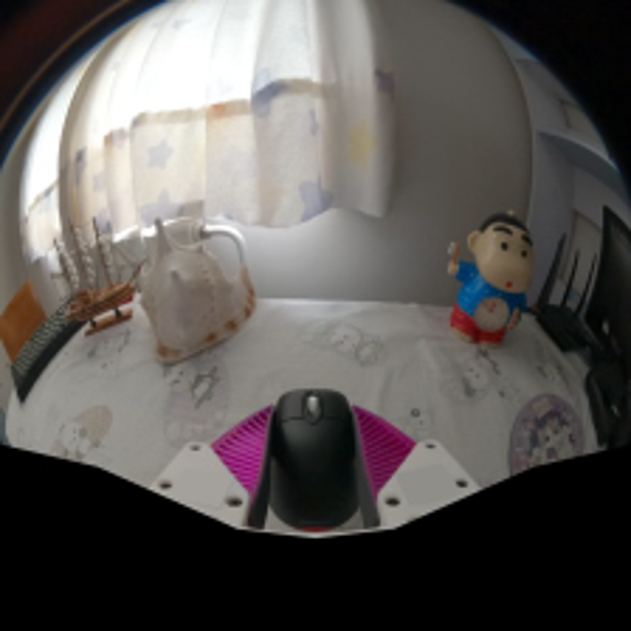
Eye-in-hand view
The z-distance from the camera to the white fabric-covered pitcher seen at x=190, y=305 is 30.2 centimetres.
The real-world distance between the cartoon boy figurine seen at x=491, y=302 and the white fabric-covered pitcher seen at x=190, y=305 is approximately 44.7 centimetres.
